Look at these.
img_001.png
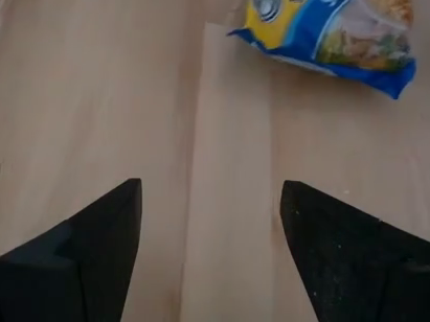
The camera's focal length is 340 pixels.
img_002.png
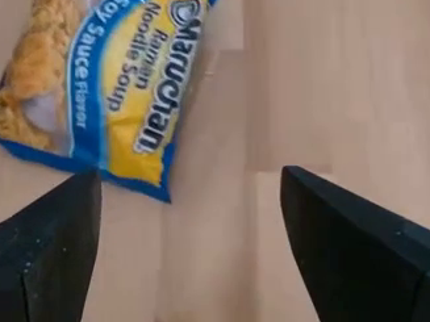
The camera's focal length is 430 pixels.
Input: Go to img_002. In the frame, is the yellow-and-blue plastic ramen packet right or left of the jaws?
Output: Left.
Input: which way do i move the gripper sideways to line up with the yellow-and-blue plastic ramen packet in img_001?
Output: Right.
